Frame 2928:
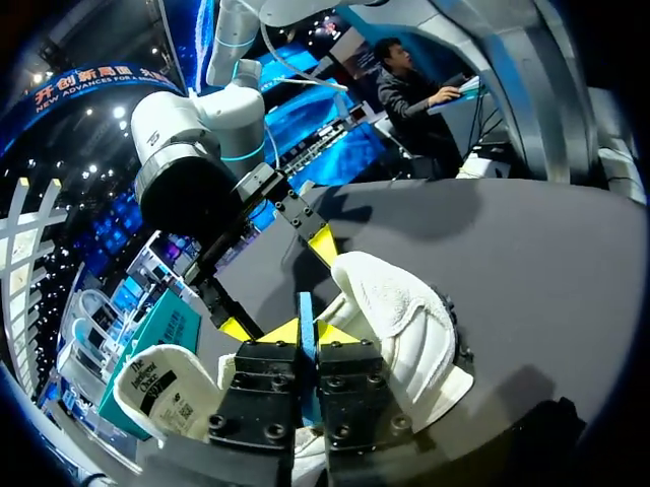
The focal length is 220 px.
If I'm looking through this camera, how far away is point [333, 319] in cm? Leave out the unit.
12.5
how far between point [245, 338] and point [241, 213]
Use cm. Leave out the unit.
10.3
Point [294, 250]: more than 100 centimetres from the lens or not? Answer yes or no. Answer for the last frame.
No
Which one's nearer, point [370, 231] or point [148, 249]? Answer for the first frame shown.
point [370, 231]
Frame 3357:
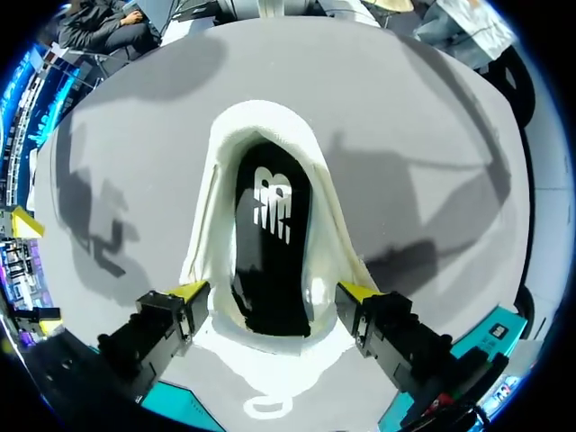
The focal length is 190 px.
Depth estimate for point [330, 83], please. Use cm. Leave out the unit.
18.0
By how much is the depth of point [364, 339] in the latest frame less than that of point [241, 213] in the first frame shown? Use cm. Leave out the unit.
10.4
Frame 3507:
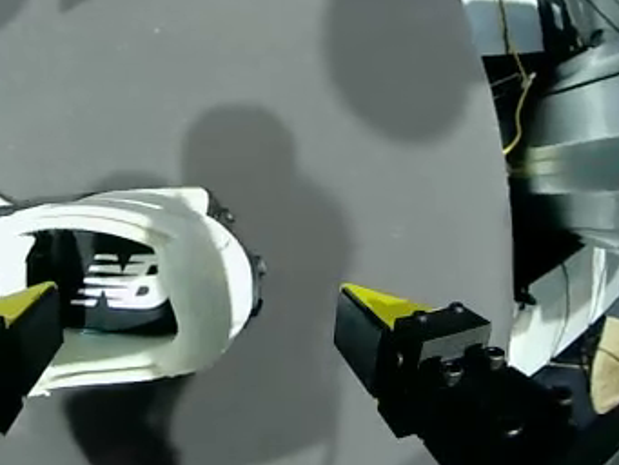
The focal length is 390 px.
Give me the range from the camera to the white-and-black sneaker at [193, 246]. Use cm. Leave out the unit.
13.3
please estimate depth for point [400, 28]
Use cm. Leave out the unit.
25.5
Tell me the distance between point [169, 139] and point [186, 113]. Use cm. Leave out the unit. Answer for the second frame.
3.7
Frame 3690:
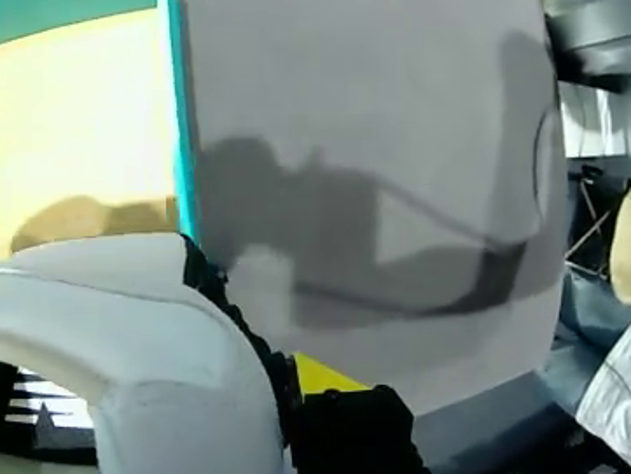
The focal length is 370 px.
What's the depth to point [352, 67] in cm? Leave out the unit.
42.1
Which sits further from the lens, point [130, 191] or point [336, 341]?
point [336, 341]
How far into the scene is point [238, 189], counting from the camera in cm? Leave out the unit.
41.3
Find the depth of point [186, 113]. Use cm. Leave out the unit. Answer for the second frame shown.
18.2
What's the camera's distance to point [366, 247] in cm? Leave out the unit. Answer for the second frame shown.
19.0
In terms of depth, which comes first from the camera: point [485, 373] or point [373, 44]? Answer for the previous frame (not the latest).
point [485, 373]
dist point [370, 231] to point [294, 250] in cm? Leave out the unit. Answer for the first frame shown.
21.3
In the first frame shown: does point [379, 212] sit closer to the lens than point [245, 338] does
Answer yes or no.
No
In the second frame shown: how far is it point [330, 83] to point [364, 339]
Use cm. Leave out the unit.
24.0
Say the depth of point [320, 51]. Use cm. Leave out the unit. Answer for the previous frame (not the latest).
23.9
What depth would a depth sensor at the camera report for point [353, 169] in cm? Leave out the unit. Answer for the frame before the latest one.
25.5
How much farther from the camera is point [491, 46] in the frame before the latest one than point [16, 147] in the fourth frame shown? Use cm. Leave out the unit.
22.7
